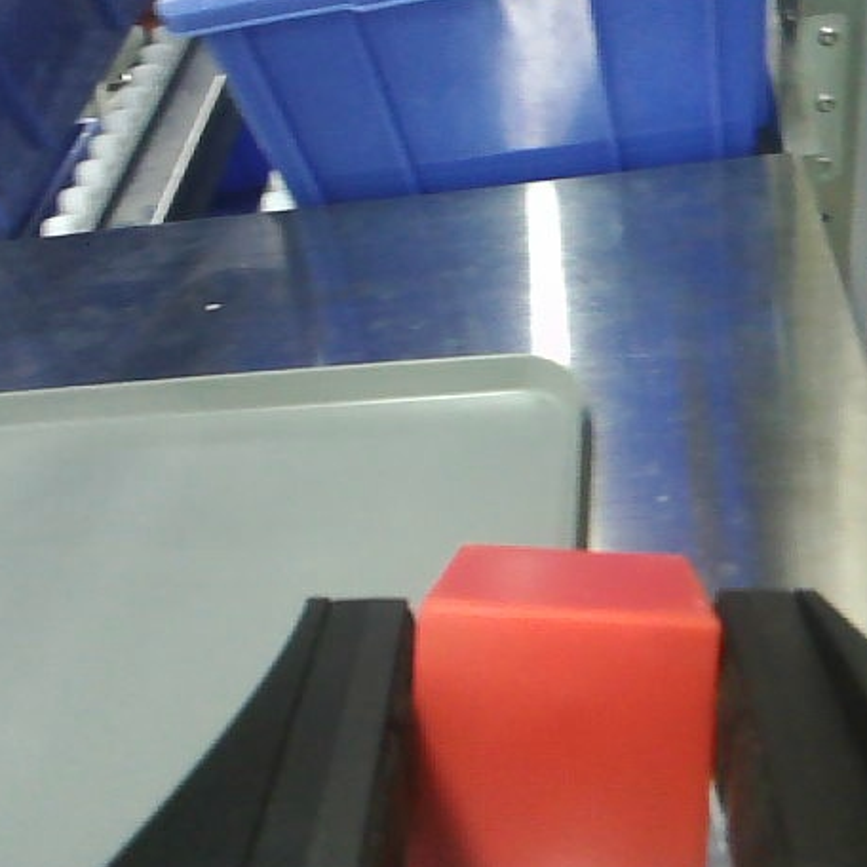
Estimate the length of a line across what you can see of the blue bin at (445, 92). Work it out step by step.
True size ≈ 32.0 cm
Edge pixels: (234, 92), (769, 92)
Size in pixels = 769 - 234 = 535 px
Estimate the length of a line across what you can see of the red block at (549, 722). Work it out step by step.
True size ≈ 3.2 cm
Edge pixels: (416, 717), (712, 729)
Size in pixels = √((712 - 416)² + (729 - 717)²) = 296 px
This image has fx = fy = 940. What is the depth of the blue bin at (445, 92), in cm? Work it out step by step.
Distance = focal length · true size / size in pixels = 940 · 32.0 / 535 = 56.2 cm
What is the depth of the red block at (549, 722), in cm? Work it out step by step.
Distance = focal length · true size / size in pixels = 940 · 3.2 / 296 = 10.2 cm
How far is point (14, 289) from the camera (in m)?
0.588
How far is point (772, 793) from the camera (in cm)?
8.1
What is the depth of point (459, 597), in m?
0.101
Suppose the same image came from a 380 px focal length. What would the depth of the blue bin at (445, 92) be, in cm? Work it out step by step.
Distance = focal length · true size / size in pixels = 380 · 32.0 / 535 = 22.7 cm
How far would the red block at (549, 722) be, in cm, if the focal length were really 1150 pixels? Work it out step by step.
Distance = focal length · true size / size in pixels = 1150 · 3.2 / 296 = 12.4 cm
